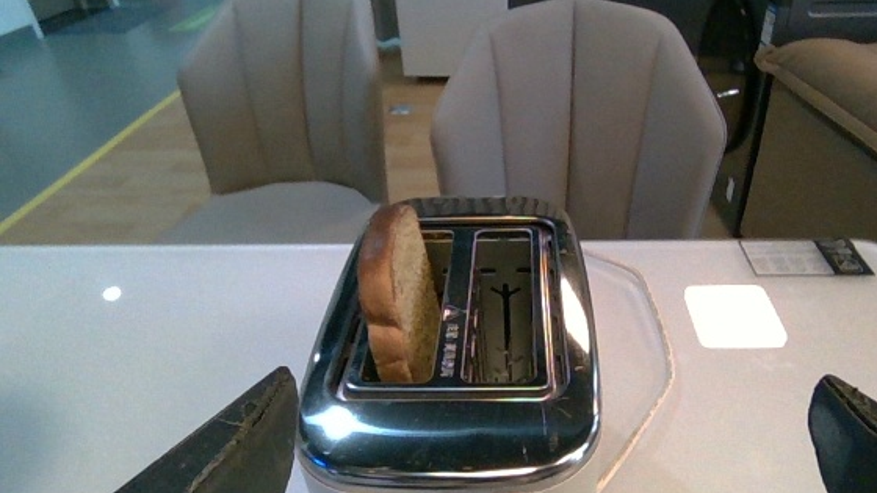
how much up/down does the arm need to go, in the gripper frame, to face the toaster seen at x=450, y=482 straight on
No need to be exact. 15 cm down
How far does the hand have to reach forward to get level with the toaster seen at x=450, y=482? No need to be exact. Around 11 cm
Which direction and how far sideways to align the fingertips with the bread seen at x=398, y=301? No need to be exact. 6 cm to the left
For alignment with the toaster seen at x=450, y=482, would you move the gripper left or right? Left
